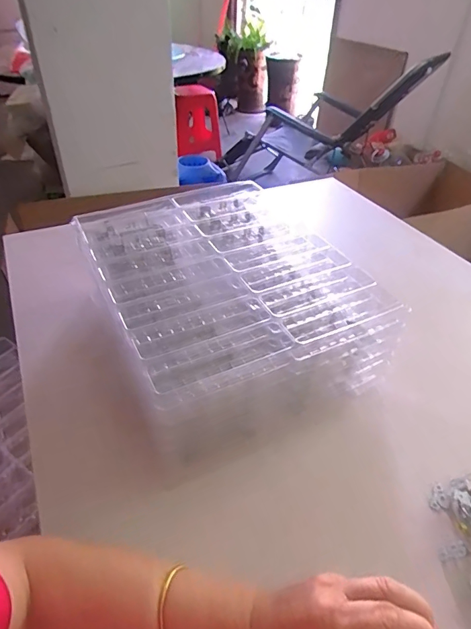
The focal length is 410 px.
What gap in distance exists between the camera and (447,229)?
2014 mm

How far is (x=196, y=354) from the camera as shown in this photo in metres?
0.47

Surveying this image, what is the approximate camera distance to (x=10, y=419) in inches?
31.96

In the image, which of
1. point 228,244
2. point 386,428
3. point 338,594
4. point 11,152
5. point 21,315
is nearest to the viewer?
point 338,594

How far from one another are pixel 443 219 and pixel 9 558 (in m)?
2.11

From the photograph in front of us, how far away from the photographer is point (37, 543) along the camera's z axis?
376 millimetres

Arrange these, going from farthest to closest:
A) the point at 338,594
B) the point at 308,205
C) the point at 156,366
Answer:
1. the point at 308,205
2. the point at 156,366
3. the point at 338,594

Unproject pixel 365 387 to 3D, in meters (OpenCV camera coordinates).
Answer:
(0.188, 0.105, 0.602)

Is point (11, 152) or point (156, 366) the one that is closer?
point (156, 366)

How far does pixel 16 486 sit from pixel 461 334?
2.694ft

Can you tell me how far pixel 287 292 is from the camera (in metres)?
0.58

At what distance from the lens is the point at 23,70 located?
1708mm

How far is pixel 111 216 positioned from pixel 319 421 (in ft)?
1.53

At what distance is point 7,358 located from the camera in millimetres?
906

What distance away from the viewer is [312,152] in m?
2.66

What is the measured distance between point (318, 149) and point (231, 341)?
245.3 cm

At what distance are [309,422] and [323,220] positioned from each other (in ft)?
2.16

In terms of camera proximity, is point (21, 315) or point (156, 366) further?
point (21, 315)

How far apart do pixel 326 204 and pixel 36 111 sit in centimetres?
138.6

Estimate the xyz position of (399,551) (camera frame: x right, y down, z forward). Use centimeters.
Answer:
(19.4, 28.1, 49.2)

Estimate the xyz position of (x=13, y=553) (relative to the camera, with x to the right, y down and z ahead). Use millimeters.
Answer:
(-197, 211, 368)

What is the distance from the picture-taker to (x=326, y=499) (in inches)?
21.09

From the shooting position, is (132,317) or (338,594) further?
(132,317)
